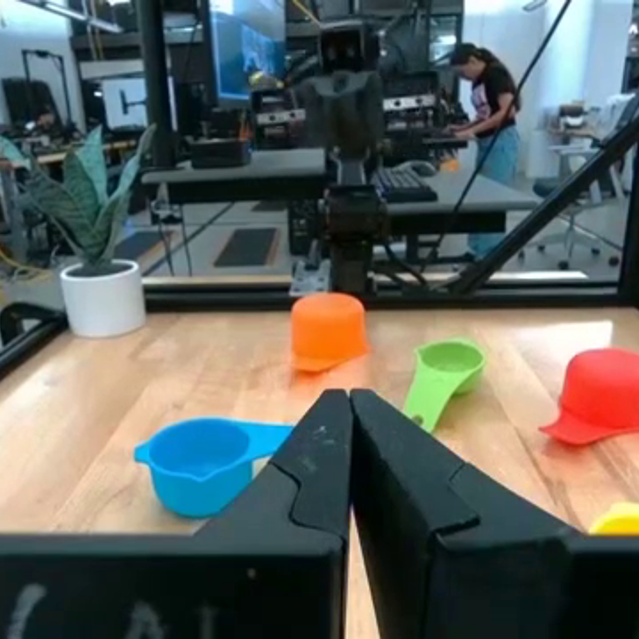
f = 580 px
<question>If a bug swapped left and right in a detector, which object would it wrongly call the left one, the red cup @ (613, 382) or the light blue cup @ (197, 455)? Return JSON.</question>
<answer>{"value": "the red cup"}</answer>
<question>From the camera's view, which of the two is not the rightmost: the red cup @ (613, 382) or the light blue cup @ (197, 455)? Return JSON.</question>
<answer>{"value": "the light blue cup"}</answer>
